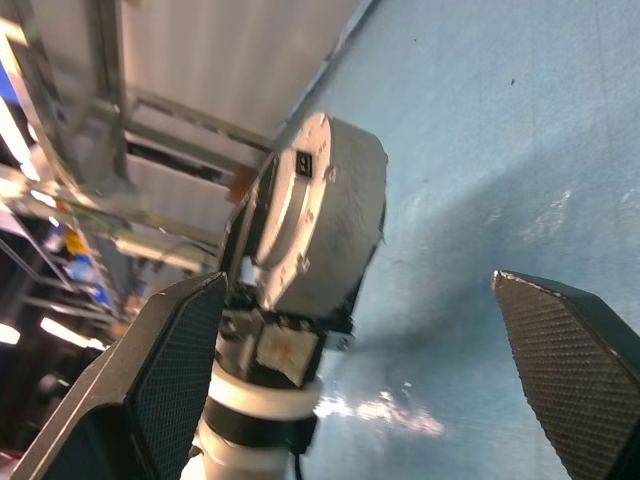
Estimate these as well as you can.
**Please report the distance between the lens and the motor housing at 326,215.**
12.6 centimetres.

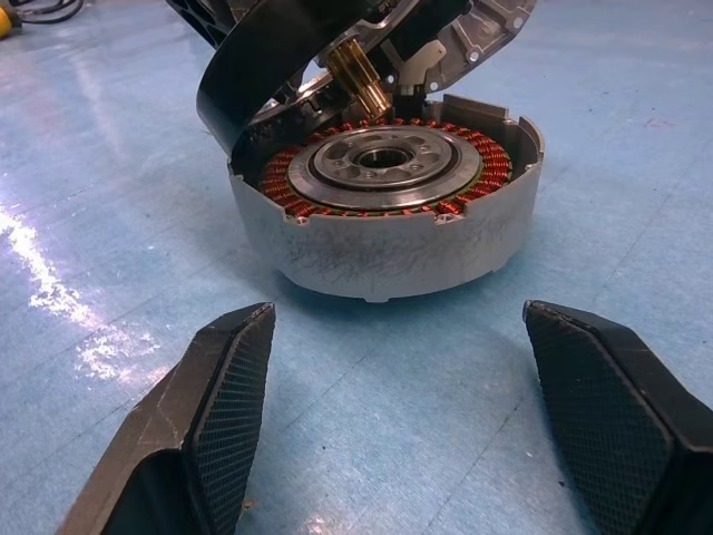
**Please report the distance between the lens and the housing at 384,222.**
9.9 centimetres.

